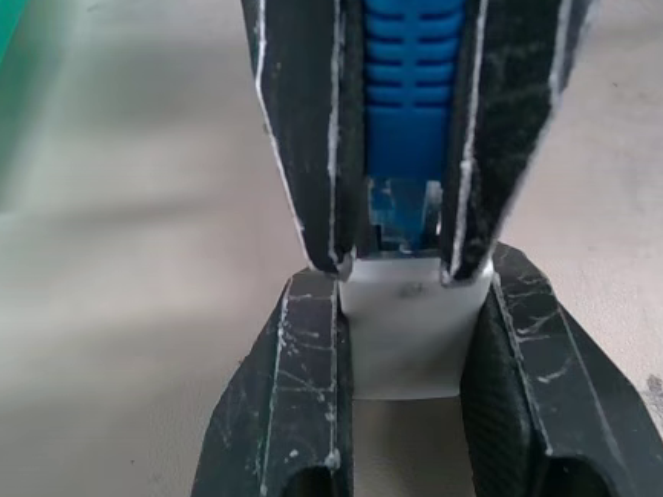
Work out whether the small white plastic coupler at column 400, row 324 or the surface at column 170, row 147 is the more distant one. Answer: The surface at column 170, row 147
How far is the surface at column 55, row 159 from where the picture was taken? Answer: Roughly 4.9 in
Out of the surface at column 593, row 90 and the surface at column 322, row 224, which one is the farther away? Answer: The surface at column 593, row 90
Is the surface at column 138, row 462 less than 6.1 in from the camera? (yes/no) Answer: Yes
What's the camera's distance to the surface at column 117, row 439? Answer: Roughly 3.6 in
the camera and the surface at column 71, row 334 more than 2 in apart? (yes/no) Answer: Yes
